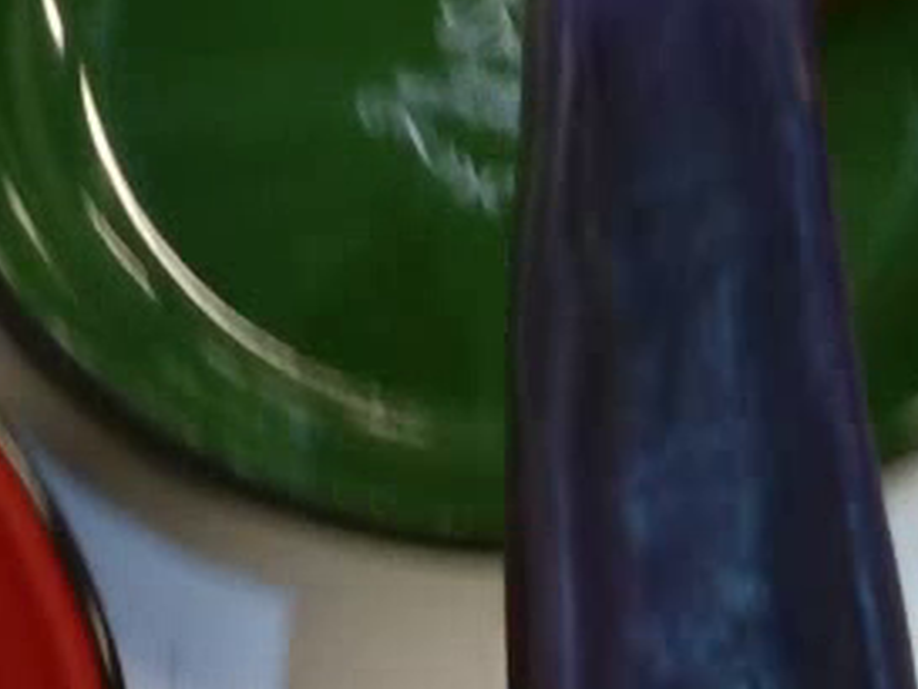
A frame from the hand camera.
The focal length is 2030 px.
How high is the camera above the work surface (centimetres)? 33.7
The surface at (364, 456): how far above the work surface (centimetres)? 1.6
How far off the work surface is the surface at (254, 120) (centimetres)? 0.0
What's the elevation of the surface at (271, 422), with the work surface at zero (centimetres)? 1.7
